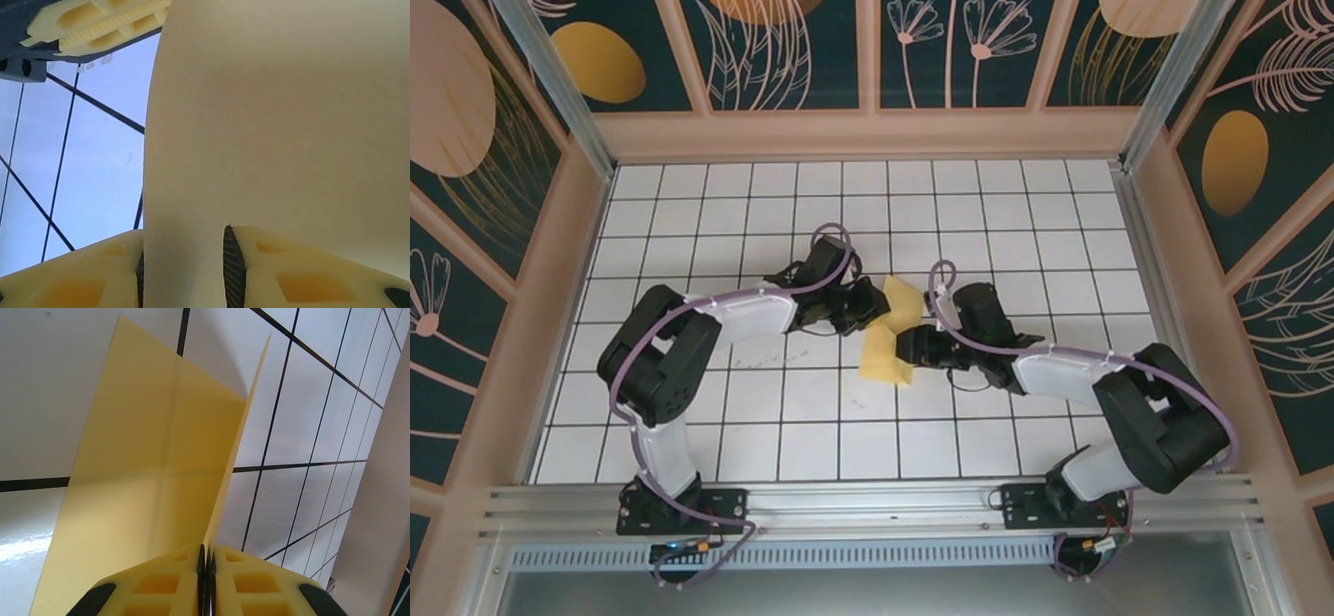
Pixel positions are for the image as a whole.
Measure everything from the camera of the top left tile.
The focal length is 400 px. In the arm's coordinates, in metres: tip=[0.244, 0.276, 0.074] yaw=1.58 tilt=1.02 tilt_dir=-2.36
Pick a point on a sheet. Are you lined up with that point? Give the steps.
Sheet: pixel (315, 107)
Going straight down, the gripper lands at: (328, 224)
Offset right in the picture: about 0.000 m
Offset up in the picture: about 0.039 m
Picture right, in the arm's axes = (cos(yaw), sin(yaw)) = (cos(1.58), sin(1.58)) = (-0.009, 1.000)
Picture up, in the arm's axes = (-sin(yaw), cos(yaw)) = (-1.000, -0.009)
Move = offset right * picture right + offset up * picture up = 0.000 * (-0.009, 1.000) + 0.039 * (-1.000, -0.009) = (-0.039, 0.000) m
Target = tip + move = (0.244, 0.276) + (-0.039, 0.000) = (0.205, 0.276) m
Distance to move = sqrt((-0.039)^2 + 0.000^2) = 0.039 m
Lined up (within 0.02 m)? 0.039 >= 0.02, so no
